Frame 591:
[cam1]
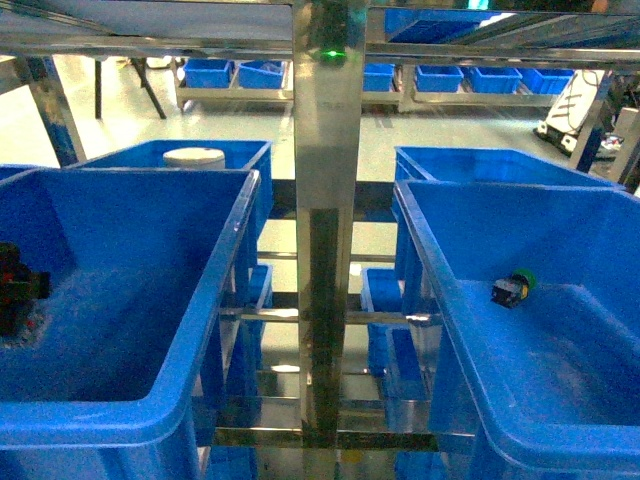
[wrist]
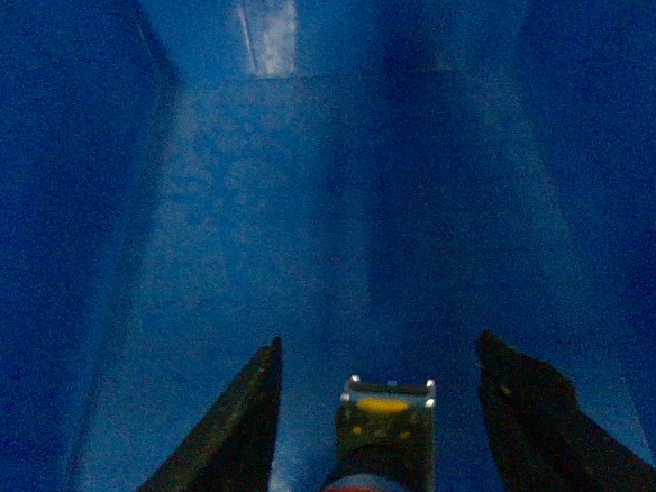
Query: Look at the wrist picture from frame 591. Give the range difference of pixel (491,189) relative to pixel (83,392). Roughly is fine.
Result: 69 millimetres
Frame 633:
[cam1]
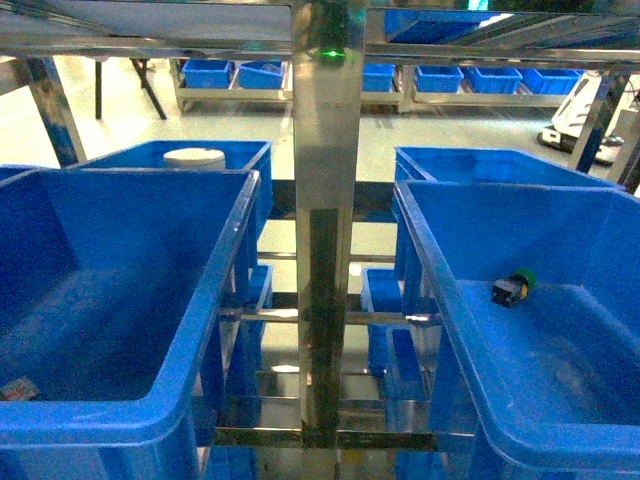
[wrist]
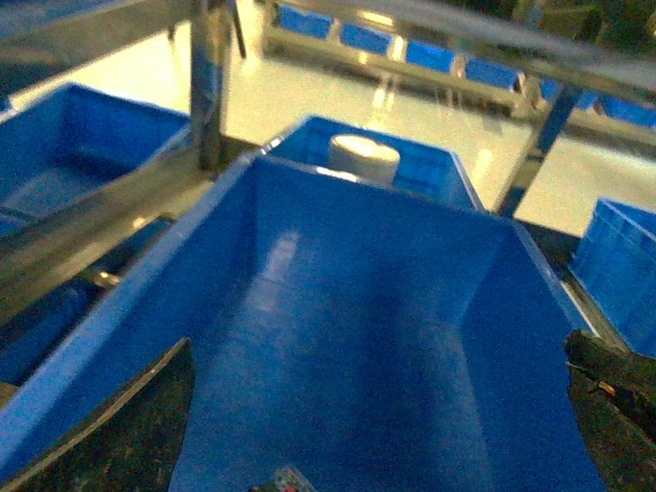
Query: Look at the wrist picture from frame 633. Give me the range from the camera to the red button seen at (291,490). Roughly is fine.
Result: 333 millimetres
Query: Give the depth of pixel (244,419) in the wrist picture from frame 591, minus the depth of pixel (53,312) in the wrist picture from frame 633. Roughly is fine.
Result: -464 millimetres
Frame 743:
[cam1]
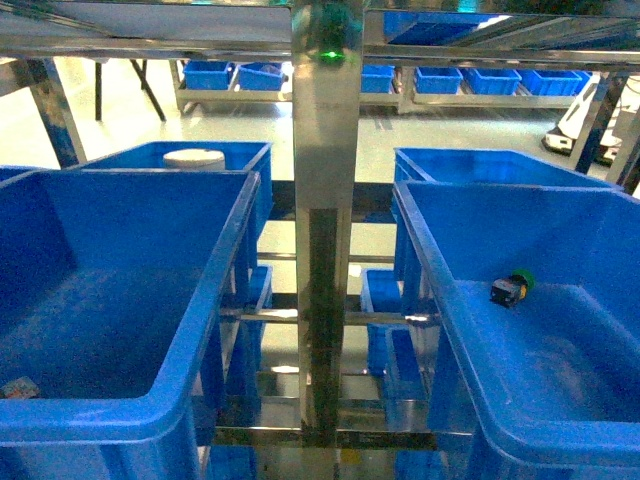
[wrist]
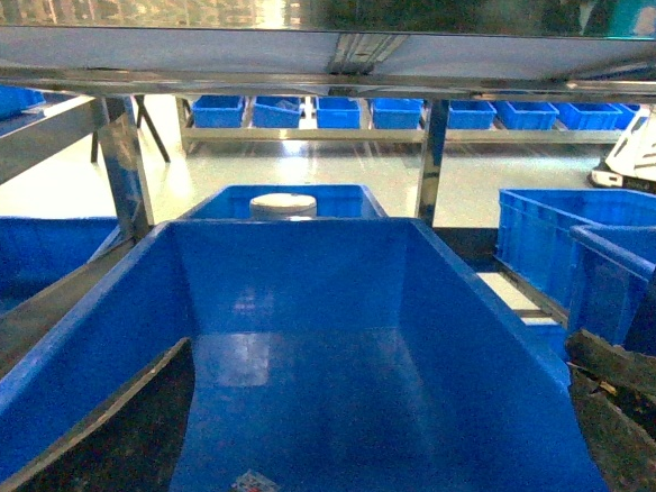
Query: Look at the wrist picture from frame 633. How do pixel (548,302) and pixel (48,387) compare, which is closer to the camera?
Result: pixel (48,387)
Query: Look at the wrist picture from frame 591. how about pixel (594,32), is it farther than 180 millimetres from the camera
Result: yes
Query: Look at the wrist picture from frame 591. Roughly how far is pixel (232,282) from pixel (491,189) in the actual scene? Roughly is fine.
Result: 196 millimetres
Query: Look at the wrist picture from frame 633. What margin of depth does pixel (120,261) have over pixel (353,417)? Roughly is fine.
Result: 186 millimetres
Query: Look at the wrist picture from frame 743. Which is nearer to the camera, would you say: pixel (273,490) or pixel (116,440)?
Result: pixel (116,440)
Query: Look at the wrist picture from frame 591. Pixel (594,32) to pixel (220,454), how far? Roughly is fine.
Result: 310 millimetres
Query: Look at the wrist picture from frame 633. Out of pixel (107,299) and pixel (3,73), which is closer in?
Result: pixel (107,299)
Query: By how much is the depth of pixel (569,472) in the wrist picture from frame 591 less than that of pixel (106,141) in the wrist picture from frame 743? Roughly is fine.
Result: 874 millimetres
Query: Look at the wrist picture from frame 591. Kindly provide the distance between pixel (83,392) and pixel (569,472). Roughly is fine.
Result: 269 millimetres
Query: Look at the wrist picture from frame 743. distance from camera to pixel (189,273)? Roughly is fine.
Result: 637 millimetres
